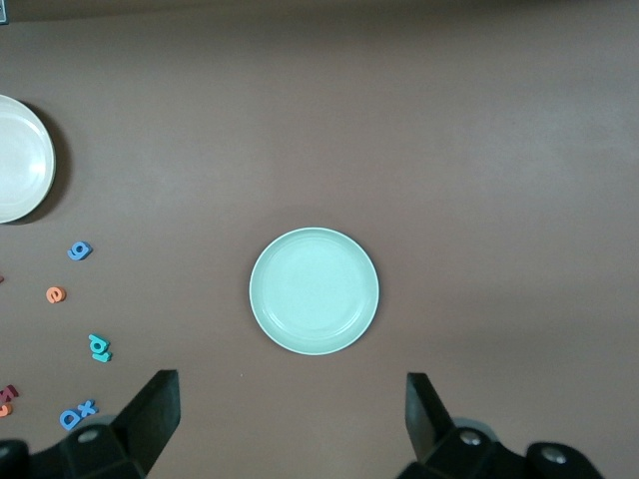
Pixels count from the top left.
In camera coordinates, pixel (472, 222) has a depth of 60.3 cm.
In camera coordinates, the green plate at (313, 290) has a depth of 61.2 cm.
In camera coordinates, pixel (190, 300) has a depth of 62.4 cm.
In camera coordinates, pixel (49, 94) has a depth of 60.7 cm.
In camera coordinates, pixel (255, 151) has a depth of 60.5 cm.
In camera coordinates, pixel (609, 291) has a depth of 60.4 cm.
